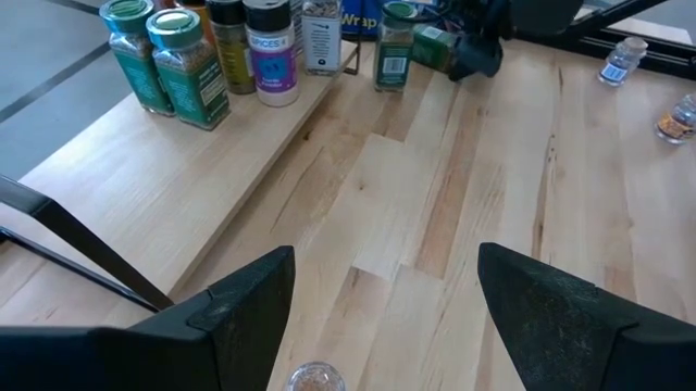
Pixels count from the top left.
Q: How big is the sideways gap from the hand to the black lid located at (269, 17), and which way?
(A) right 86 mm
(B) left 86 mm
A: (B)
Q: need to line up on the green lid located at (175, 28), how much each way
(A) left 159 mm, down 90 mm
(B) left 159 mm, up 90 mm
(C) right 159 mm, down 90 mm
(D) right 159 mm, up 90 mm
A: (B)
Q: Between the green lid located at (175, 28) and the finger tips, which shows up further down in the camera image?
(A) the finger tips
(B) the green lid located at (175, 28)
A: (A)
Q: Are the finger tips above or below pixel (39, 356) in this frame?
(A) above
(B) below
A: (A)
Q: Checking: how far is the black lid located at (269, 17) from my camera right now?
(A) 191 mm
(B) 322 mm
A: (B)
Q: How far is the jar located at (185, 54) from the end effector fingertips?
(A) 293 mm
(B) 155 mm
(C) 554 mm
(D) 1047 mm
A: (A)
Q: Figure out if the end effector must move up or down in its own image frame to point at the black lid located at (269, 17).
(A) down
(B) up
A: (B)
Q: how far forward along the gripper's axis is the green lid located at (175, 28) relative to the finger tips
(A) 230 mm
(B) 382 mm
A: (A)
